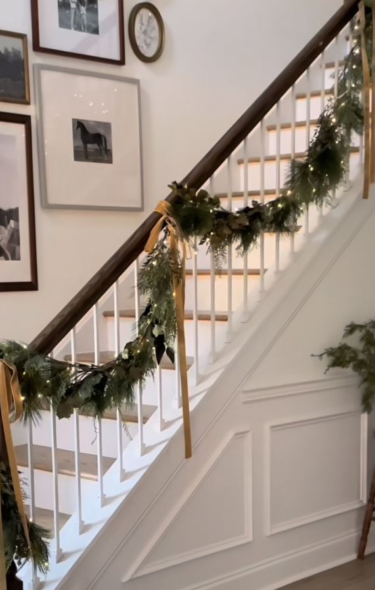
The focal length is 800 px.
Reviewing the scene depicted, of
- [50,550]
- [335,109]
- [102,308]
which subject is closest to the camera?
[50,550]

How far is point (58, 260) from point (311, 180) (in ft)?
4.45

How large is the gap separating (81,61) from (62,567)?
2.50 metres

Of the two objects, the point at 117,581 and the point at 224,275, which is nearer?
the point at 117,581

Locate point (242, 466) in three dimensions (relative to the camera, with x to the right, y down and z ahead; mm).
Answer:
(230, 713, 3334)

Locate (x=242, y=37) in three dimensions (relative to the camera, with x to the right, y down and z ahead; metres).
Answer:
(0.33, -1.58, 4.85)

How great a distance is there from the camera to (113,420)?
3.36 metres

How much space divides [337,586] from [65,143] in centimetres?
243

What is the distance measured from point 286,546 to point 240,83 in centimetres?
275

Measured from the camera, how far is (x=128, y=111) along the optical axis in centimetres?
425

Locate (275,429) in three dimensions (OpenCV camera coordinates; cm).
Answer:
(38, 58, 347)

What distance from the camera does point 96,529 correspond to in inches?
110

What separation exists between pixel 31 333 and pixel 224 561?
143 cm

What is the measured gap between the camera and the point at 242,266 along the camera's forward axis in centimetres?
391

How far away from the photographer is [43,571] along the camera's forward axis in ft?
8.61

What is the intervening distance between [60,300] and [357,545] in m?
1.88

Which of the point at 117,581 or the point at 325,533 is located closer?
the point at 117,581

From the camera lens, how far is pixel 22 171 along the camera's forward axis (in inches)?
150

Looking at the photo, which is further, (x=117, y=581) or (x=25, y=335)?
(x=25, y=335)

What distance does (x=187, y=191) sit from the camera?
295 centimetres

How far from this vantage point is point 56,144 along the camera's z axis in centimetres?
395

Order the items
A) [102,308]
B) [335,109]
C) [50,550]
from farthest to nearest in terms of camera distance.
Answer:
[102,308] → [335,109] → [50,550]

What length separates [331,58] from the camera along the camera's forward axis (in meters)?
5.21
